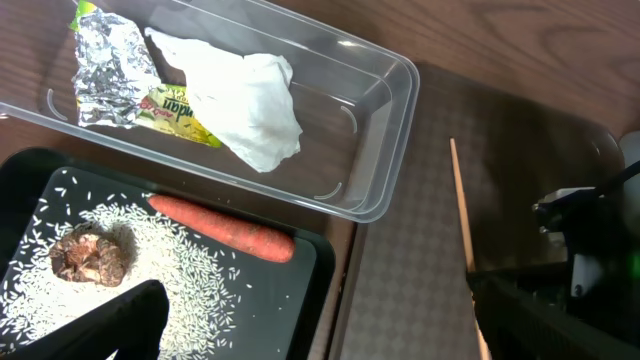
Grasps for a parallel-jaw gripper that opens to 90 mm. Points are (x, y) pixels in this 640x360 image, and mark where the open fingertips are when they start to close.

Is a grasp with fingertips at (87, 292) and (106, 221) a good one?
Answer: Yes

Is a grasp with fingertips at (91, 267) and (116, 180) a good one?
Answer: No

